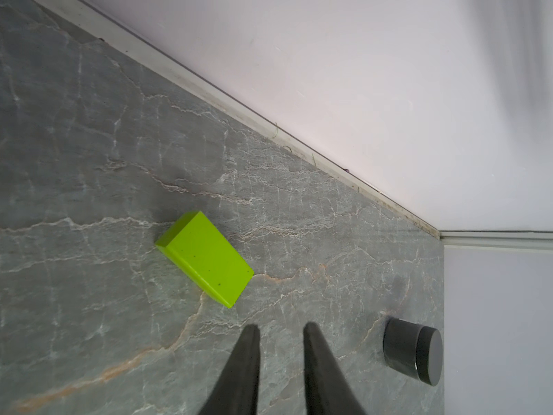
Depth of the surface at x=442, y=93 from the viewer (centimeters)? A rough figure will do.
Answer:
19 cm
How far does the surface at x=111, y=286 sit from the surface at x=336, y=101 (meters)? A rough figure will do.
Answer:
0.22 m
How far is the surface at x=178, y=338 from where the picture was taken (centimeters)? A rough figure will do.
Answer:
16 cm
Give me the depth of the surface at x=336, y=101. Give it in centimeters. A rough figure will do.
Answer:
22 cm
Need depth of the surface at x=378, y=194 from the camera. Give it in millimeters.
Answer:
363 mm
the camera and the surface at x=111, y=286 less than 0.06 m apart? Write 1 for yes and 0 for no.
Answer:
0
